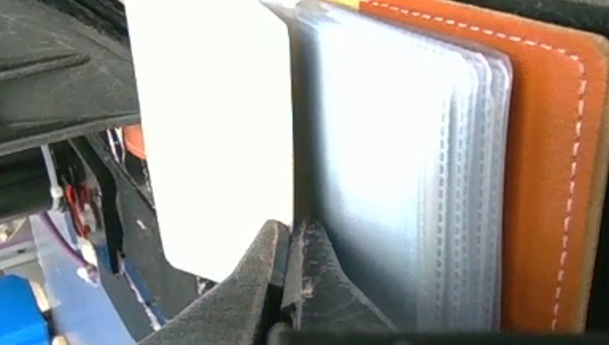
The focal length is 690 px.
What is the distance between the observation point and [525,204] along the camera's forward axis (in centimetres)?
10.3

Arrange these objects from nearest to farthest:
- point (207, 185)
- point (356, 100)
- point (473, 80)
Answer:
point (473, 80), point (356, 100), point (207, 185)

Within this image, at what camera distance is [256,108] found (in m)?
0.139

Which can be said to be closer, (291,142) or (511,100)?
(511,100)

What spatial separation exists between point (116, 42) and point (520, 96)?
0.463 feet

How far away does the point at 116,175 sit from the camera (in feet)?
1.282

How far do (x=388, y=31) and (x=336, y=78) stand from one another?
13mm

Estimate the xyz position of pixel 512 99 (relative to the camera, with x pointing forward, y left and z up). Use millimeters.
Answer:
(100, -31, 11)

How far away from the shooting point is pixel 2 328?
803mm

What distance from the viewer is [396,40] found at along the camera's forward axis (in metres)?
0.112

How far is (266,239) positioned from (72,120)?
0.385 feet

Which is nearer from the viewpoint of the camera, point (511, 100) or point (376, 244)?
point (511, 100)

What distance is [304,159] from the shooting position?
137 millimetres

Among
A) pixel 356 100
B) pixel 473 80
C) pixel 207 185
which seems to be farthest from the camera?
pixel 207 185

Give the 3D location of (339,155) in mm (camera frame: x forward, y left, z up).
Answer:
(127, -7, 3)

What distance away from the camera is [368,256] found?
12.6 centimetres

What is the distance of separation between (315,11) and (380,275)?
0.173 feet

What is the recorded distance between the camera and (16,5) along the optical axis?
0.658 feet

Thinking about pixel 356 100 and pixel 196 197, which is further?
pixel 196 197

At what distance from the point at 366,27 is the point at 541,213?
4.5 cm

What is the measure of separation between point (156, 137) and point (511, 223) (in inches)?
3.81

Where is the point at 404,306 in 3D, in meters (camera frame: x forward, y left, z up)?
(0.118, -0.017, -0.023)

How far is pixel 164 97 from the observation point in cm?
16.5
